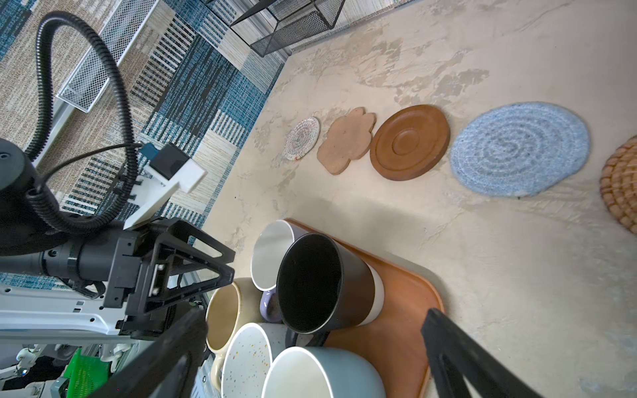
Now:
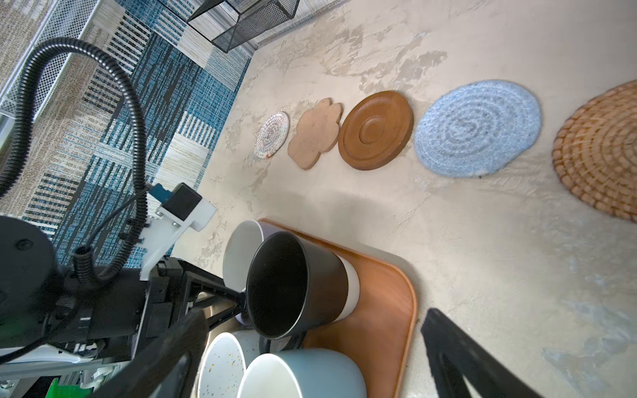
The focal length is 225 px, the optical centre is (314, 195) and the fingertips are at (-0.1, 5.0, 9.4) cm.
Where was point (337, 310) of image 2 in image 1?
[362, 314]
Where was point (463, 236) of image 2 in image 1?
[497, 255]
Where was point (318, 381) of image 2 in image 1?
[340, 381]
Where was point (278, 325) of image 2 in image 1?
[308, 321]
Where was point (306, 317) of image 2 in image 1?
[335, 317]
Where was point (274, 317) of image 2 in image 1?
[304, 313]
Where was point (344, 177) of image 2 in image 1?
[374, 185]
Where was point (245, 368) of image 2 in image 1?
[272, 359]
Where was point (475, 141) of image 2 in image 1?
[515, 162]
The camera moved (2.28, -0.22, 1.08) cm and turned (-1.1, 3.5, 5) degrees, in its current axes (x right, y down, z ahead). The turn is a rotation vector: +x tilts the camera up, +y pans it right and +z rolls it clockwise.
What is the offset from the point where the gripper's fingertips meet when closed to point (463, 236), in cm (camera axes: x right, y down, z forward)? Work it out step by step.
Same point in image 1: (497, 255)
Lens distortion: small
Corrected for the turn = (497, 255) rotated by (1.1, -3.5, -5) degrees = (479, 233)
Shift in x = 479 - 463 = 16 px
Pixels from centre = 479 - 314 = 165 px
Depth = (focal length * move right - pixels from centre * move ahead) / shift = (225 * 2.28 - 165 * 1.08) / 16 = (513 - 178.2) / 16 = 334.8 / 16 = 20.9 cm
Right of the camera: about 13.8 cm
Down from the camera: about 3.6 cm
Offset = (right, down, depth) - fingertips = (13.8, 3.6, 20.9) - (-0.1, 5.0, 9.4) = (13.9, -1.4, 11.5) cm
Would closing now pinch that exact spot? no
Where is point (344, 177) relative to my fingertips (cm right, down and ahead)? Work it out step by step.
Same point in image 1: (374, 185)
Lens distortion: small
Corrected for the turn = (374, 185) rotated by (1.1, -3.5, -5) degrees = (358, 176)
Shift in x = 358 - 344 = 14 px
Pixels from centre = 358 - 314 = 44 px
Depth = (focal length * move right - pixels from centre * move ahead) / shift = (225 * 2.28 - 44 * 1.08) / 14 = (513 - 47.52) / 14 = 465.48 / 14 = 33.2 cm
Right of the camera: about 4.5 cm
Down from the camera: about -2.5 cm
Offset = (right, down, depth) - fingertips = (4.5, -2.5, 33.2) - (-0.1, 5.0, 9.4) = (4.6, -7.5, 23.8) cm
Would closing now pinch that exact spot? no
